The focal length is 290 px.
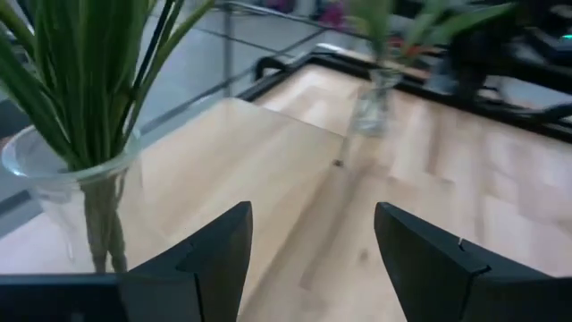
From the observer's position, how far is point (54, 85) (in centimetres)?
16.1

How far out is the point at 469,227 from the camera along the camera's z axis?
371 millimetres

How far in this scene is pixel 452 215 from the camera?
15.28 inches

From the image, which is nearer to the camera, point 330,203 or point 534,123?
point 330,203

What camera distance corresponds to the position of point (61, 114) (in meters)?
0.170

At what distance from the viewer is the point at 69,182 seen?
0.592ft

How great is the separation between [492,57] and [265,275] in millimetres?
593

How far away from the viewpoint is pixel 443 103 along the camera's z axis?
0.660 metres

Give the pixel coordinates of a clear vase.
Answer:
[85, 201]

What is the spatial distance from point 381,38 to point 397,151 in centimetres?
18.7

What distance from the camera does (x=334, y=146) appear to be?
0.481 meters

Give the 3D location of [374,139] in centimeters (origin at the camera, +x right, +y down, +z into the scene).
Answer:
(15.3, -4.2, 51.4)

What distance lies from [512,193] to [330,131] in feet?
0.975

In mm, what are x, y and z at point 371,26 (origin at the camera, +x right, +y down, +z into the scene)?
(116, -192, 402)

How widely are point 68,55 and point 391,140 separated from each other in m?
0.476

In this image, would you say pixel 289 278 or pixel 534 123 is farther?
pixel 534 123

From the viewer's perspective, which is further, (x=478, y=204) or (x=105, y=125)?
(x=478, y=204)

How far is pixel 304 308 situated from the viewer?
10.69 inches
